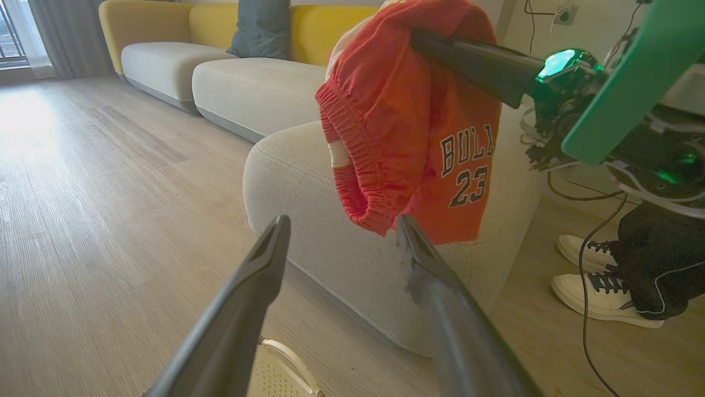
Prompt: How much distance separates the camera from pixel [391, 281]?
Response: It's 42.2 cm away.

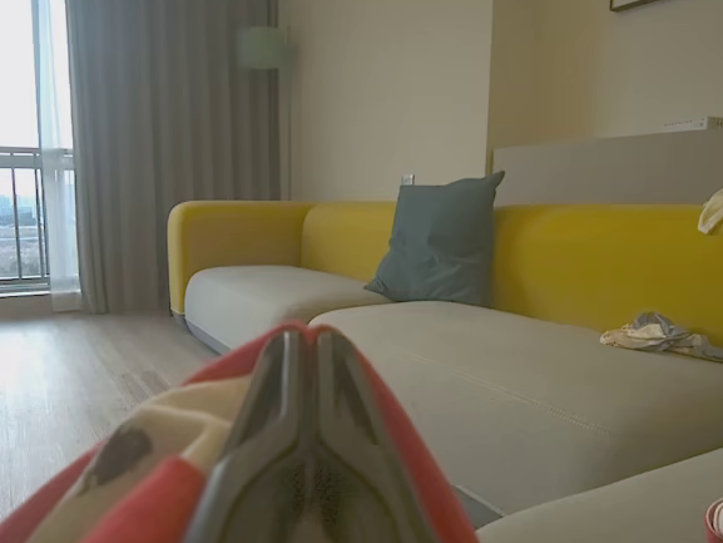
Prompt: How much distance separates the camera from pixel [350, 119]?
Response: It's 321.5 cm away.

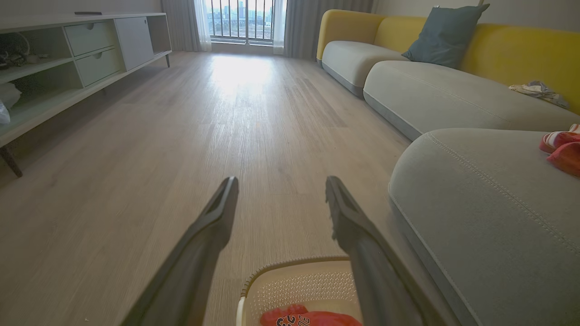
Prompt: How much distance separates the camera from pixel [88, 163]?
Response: It's 88.8 cm away.

